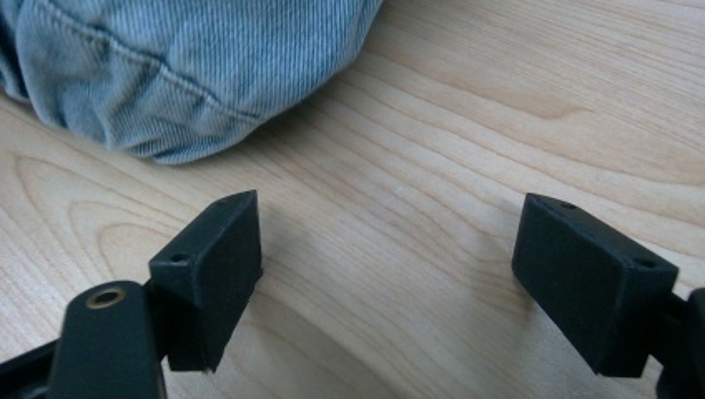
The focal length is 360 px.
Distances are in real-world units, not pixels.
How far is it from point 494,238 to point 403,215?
0.091 feet

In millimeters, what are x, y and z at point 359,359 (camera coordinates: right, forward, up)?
(2, 92, -41)

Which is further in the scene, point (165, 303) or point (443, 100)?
point (443, 100)

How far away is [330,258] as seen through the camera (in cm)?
10.5

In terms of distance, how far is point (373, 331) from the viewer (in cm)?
9.5

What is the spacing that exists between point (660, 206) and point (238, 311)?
128 millimetres

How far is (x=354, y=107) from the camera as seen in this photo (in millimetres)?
133

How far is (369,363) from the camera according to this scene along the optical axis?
91 millimetres

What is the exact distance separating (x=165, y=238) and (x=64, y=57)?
5.3cm

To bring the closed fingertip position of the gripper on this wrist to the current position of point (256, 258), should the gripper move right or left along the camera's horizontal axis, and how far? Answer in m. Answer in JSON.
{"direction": "left", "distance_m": 0.033}

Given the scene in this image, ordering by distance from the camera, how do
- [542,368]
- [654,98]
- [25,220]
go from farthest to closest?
[654,98] → [25,220] → [542,368]

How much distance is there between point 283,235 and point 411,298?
41mm

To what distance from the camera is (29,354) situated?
0.183 ft

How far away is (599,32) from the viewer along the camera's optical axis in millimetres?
152

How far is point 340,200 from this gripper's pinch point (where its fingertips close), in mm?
14

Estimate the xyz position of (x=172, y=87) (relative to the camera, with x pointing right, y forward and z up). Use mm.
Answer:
(-44, 89, 28)

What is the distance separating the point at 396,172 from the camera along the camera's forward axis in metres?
0.12

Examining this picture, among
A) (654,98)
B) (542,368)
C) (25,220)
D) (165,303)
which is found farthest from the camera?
(654,98)

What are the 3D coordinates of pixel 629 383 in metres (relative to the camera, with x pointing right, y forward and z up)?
(0.062, 0.080, -0.041)

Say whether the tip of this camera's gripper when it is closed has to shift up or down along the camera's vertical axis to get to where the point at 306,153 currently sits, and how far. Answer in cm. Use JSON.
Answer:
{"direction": "up", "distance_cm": 2.2}

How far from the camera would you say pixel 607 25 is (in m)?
0.15

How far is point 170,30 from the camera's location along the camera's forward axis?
0.08 m

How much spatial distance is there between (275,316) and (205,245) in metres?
0.04

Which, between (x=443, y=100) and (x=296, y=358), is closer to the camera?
(x=296, y=358)

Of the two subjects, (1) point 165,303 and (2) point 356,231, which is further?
(2) point 356,231

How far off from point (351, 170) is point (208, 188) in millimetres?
47

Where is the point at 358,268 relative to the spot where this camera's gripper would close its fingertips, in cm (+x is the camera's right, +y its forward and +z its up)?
(-0.7, -0.9, -1.3)
